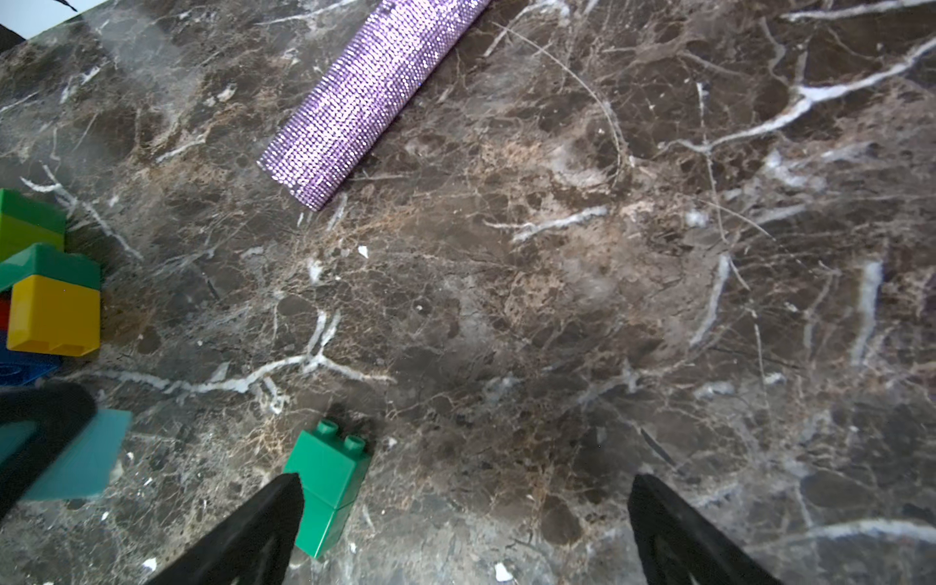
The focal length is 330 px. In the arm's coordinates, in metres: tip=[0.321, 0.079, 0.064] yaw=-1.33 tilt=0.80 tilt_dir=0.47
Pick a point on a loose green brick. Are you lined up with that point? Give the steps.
Loose green brick: pixel (329, 486)
Going straight down, the gripper lands at: (492, 461)
Offset right in the picture ≈ -0.069 m
Offset up in the picture ≈ -0.010 m
Picture right, in the arm's axes = (cos(yaw), sin(yaw)) = (cos(-1.33), sin(-1.33)) = (0.238, -0.971)
Picture up, in the arm's axes = (-sin(yaw), cos(yaw)) = (0.971, 0.238)
Move = offset right * picture right + offset up * picture up = -0.069 * (0.238, -0.971) + (-0.010) * (0.971, 0.238) = (-0.026, 0.065) m
New position = tip + move = (0.321, 0.079) + (-0.026, 0.065) = (0.295, 0.144) m
Distance to move = sqrt((-0.026)^2 + 0.065^2) = 0.070 m
Lined up (within 0.02 m)? 0.070 >= 0.02, so no
